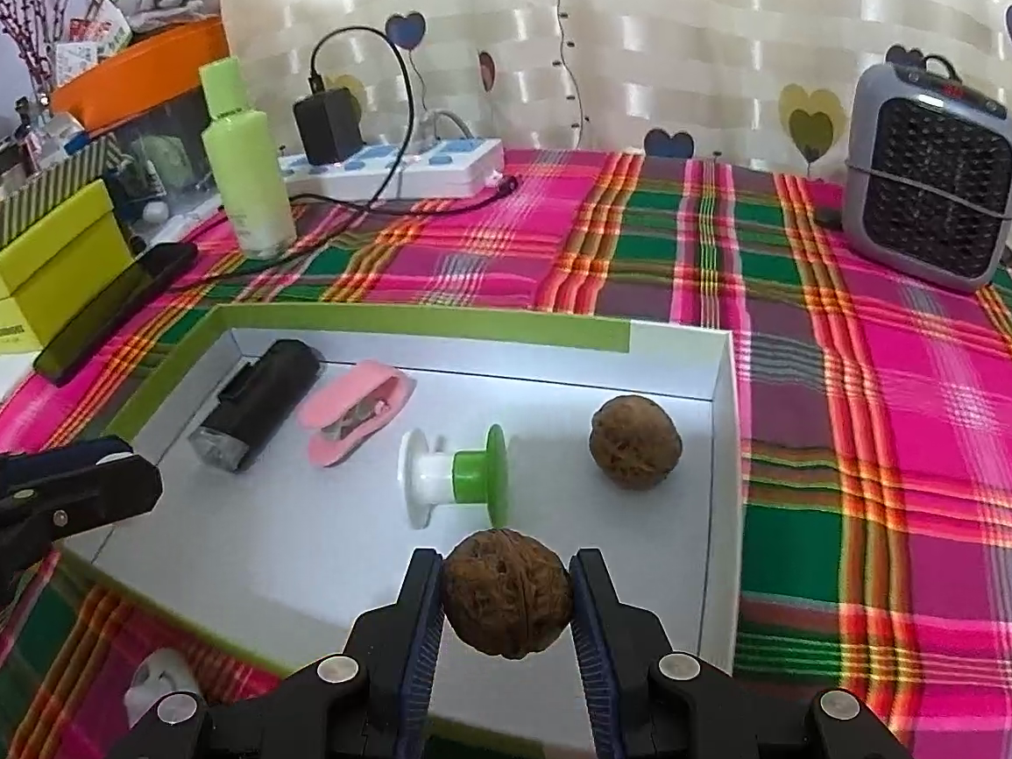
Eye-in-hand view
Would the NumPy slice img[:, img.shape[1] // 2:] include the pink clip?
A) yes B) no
B
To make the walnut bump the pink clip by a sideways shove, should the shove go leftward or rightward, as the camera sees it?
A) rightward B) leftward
B
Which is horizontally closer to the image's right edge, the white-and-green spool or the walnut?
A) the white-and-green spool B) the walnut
B
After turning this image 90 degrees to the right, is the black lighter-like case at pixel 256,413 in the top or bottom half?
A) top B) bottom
A
